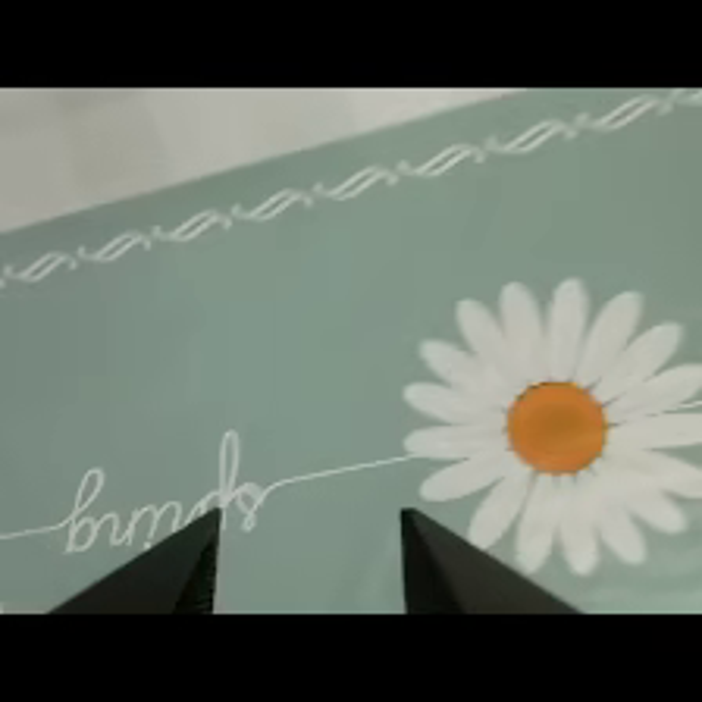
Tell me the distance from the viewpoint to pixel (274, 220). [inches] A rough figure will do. 12 inches or so.
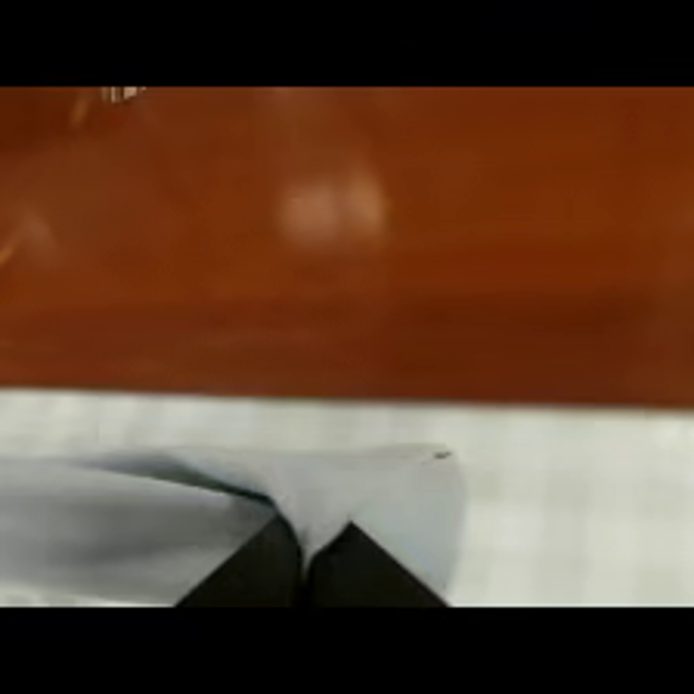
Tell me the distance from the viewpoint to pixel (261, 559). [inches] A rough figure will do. 6 inches or so.
